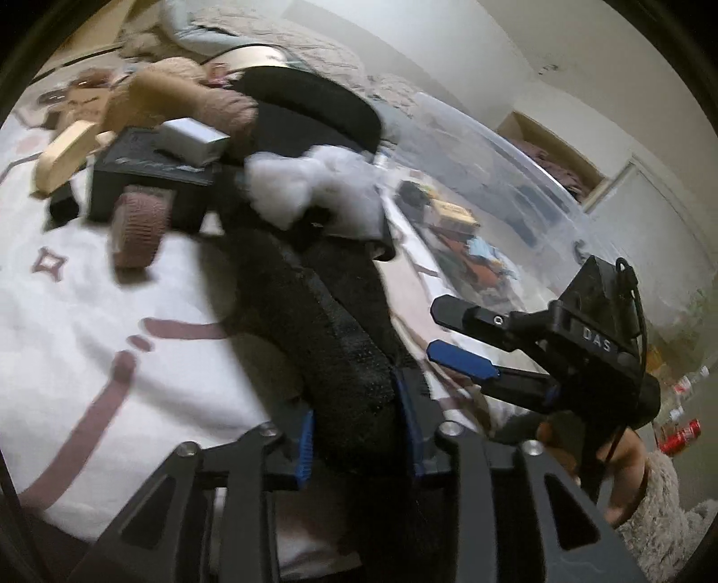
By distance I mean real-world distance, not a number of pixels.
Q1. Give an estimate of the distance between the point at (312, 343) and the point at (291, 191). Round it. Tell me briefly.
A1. That's roughly 0.07 metres.

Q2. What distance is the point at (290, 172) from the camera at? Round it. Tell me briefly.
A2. About 0.12 metres from the camera.

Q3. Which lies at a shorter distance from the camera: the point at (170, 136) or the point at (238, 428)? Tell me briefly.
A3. The point at (238, 428) is nearer.

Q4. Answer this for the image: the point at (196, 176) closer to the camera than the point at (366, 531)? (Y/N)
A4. N

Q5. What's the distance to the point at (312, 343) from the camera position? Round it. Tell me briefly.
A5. It's roughly 0.11 metres from the lens.

